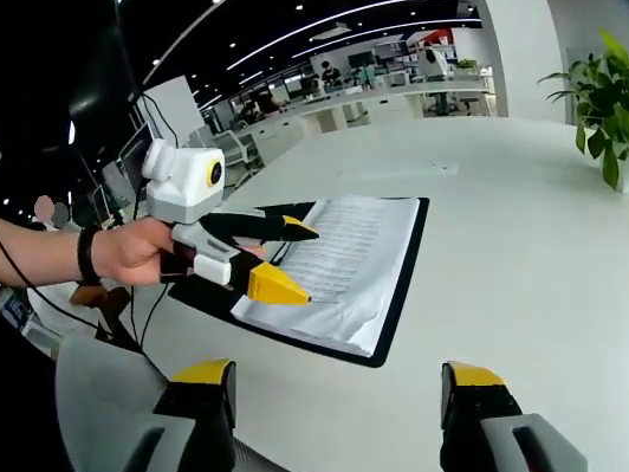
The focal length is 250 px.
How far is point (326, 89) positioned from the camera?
4884 mm

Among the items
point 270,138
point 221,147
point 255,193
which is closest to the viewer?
point 255,193

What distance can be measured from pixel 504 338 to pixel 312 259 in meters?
0.28

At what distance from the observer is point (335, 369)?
0.23 m

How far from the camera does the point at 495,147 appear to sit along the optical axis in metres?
0.52

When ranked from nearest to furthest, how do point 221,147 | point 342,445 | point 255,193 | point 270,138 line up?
point 342,445
point 255,193
point 270,138
point 221,147

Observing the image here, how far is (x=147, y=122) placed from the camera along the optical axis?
0.53 metres

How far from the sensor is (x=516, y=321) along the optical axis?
0.603ft

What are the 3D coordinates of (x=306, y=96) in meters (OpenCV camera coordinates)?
(-0.219, -3.087, 4.907)

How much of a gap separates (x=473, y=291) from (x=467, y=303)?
19mm

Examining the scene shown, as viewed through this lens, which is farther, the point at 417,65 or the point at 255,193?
the point at 417,65

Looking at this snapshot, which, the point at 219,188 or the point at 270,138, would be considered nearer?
the point at 219,188

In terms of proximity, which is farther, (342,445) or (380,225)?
(380,225)

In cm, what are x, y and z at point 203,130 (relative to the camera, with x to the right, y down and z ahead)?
(-177.1, -169.8, 346.2)

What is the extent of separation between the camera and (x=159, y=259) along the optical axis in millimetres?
225

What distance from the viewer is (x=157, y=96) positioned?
342.5 centimetres

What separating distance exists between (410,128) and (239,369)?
92.6cm

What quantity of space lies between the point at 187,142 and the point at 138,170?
3.98m

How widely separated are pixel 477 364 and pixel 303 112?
2869mm

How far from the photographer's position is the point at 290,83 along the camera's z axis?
4.98 metres

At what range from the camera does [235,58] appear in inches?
175.89

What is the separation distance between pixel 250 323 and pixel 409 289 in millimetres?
215

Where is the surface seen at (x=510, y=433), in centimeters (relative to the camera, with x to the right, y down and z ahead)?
(4.6, 4.6, 3.0)
